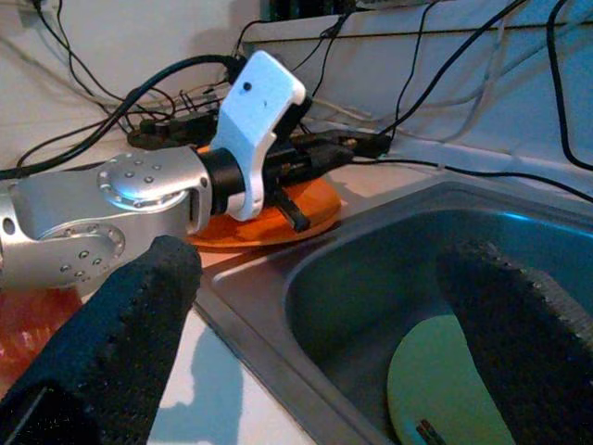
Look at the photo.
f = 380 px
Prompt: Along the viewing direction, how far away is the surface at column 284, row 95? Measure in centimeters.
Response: 23.5

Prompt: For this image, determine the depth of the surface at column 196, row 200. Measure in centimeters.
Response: 25.8

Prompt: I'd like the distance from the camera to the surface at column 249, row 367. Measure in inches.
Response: 10.0

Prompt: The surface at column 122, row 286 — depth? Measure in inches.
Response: 2.9

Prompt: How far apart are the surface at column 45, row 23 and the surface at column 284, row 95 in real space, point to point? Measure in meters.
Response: 0.716

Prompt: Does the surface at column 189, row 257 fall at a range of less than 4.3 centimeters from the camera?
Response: no

